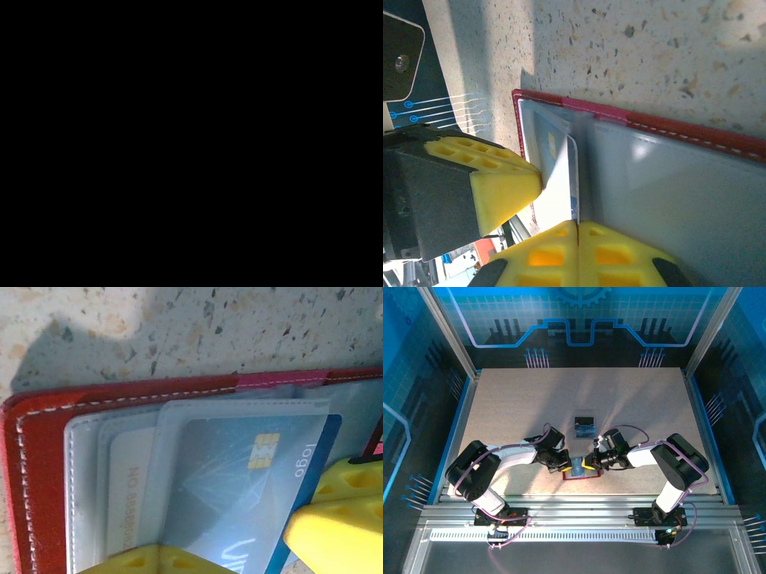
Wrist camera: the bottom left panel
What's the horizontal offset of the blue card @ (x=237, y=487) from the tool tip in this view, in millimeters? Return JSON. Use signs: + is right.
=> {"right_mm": 23}
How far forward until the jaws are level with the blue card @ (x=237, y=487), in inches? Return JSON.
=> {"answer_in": 0.5}
